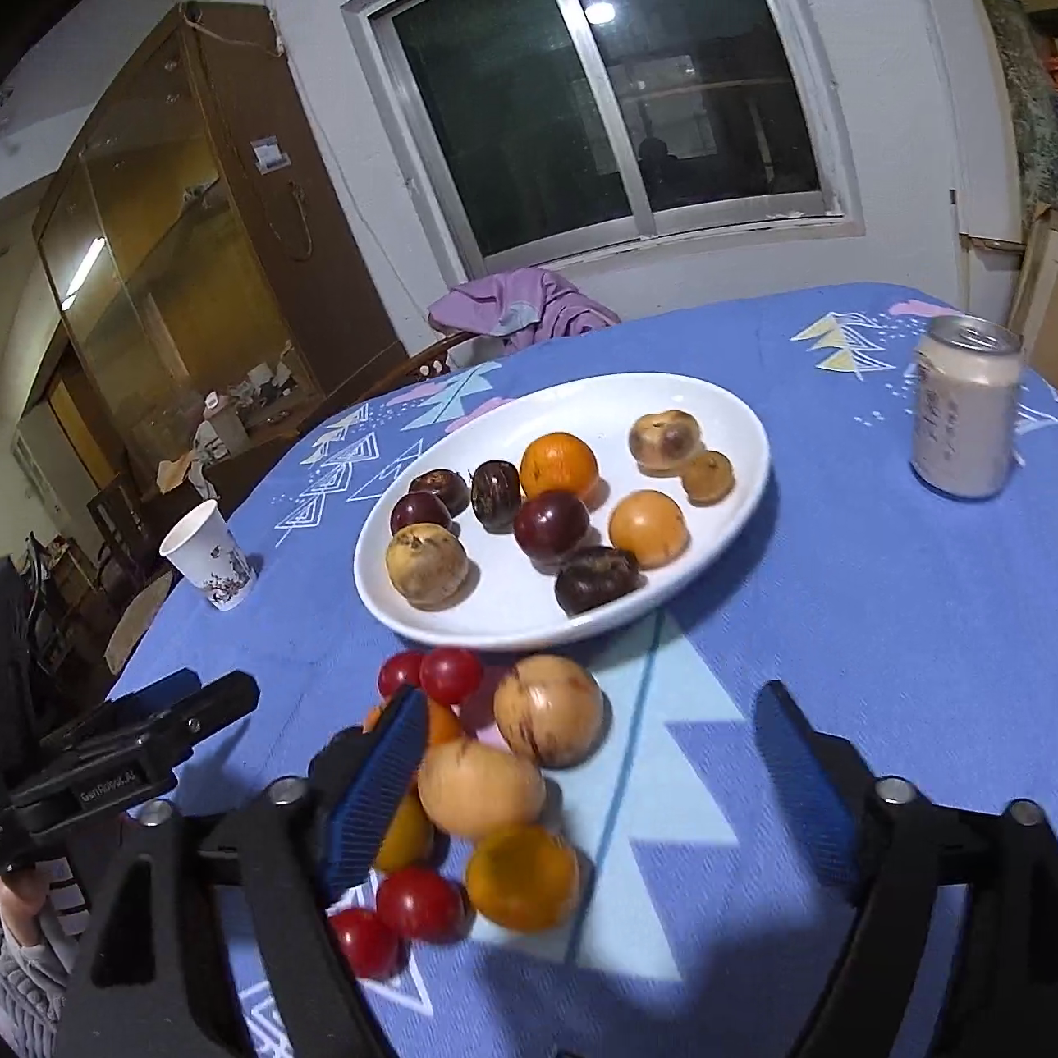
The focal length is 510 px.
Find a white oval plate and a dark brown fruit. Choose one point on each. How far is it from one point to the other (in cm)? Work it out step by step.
White oval plate: pixel (510, 612), depth: about 25.5 cm
Dark brown fruit: pixel (593, 579), depth: about 22.0 cm
Gap across the image: about 4.6 cm
Depth gap = 25.5 - 22.0 = 3.5 cm
Total distance = sqrt(gap across the image^2 + depth gap^2) = sqrt(4.6^2 + 3.5^2) = 5.8 cm
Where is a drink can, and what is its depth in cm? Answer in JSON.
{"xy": [971, 360], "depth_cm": 18.0}
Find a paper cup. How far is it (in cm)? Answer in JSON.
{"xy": [201, 546], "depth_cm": 33.2}
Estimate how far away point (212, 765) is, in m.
0.236
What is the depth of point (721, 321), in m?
0.482
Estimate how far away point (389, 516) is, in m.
0.330
